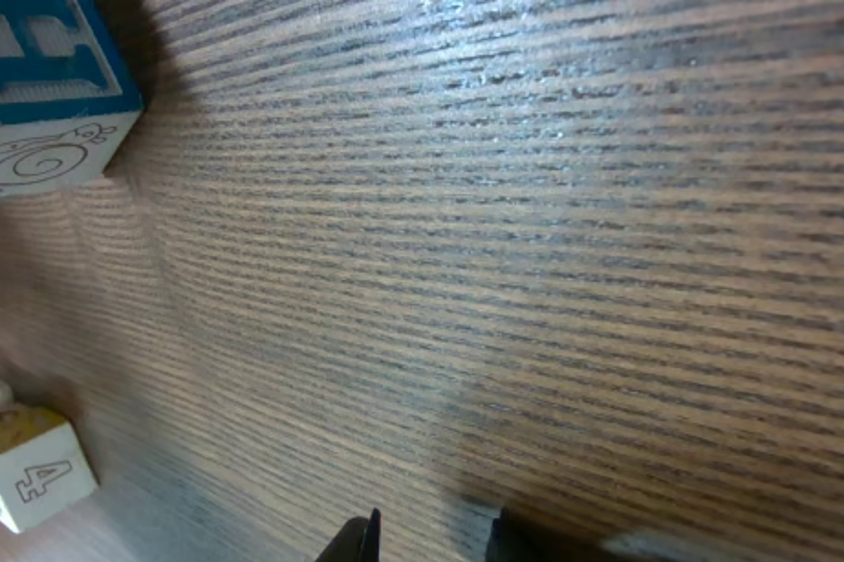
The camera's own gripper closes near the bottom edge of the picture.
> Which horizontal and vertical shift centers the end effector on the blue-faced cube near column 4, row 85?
left: 68mm, then up: 67mm
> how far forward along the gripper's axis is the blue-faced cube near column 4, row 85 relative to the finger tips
28mm
